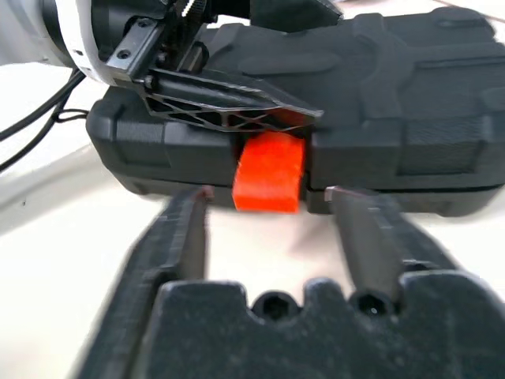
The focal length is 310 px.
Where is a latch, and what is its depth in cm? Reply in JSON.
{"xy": [268, 171], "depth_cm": 14.3}
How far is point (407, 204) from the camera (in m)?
0.160
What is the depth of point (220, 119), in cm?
14.2
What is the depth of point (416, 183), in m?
0.147
